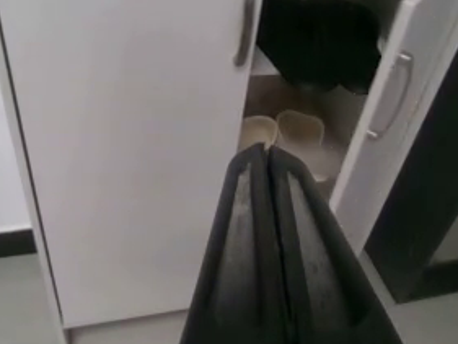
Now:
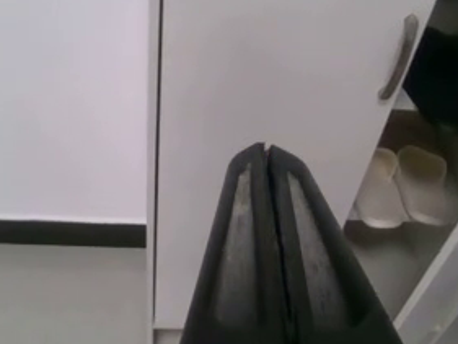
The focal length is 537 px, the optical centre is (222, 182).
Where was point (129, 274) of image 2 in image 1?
[28, 282]
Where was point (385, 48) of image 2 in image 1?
[230, 15]
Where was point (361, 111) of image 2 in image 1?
[219, 81]
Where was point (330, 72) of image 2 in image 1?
[181, 45]
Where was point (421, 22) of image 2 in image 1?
out of view
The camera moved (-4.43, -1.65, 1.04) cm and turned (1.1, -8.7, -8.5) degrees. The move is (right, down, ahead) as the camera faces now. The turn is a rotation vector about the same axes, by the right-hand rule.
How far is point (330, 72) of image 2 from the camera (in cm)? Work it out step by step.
Match in image 1: (181, 45)
Lens distortion: small
With the camera's turn undone = (181, 45) rotated by (-1.1, 8.7, 8.5) degrees = (282, 57)
Shift in x = 282 - 330 = -48 px
Pixels from centre = 282 - 222 = 60 px
Depth = (focal length × move right - pixels from centre × move ahead) / shift = (537 × (-4.43) - 60 × 1.04) / (-48) = (-2378.91 - 62.4) / (-48) = -2441.31 / (-48) = 50.9 cm
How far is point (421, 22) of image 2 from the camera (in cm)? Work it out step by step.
Match in image 1: out of view, so can't triangulate
Estimated depth ≈ 48.3 cm
